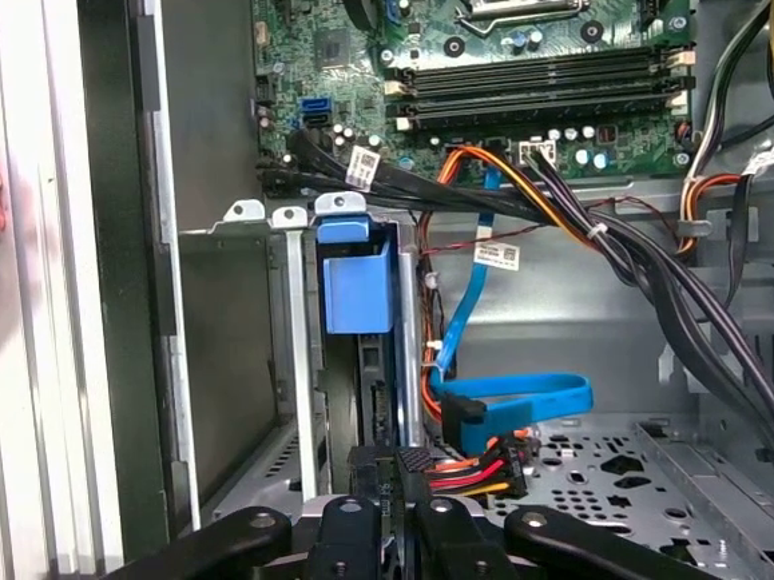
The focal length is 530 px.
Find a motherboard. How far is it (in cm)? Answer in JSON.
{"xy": [413, 48], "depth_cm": 30.9}
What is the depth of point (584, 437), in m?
0.311
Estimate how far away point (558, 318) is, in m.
0.322
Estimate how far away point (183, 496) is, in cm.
18.7
